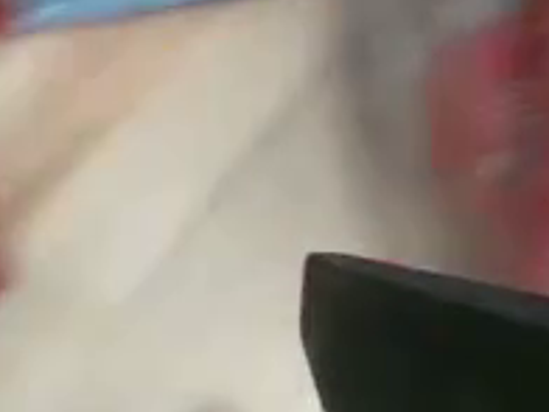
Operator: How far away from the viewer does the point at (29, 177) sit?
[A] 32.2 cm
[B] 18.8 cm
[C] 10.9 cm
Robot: A
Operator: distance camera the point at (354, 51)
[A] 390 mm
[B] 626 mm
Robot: A
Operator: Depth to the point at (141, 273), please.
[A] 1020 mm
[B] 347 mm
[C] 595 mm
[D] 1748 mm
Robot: B
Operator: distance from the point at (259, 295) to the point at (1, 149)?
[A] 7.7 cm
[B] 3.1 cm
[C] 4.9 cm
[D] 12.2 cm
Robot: D
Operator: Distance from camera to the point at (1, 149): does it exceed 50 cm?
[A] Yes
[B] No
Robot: B
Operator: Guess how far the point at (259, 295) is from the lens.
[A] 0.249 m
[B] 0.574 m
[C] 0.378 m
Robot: C
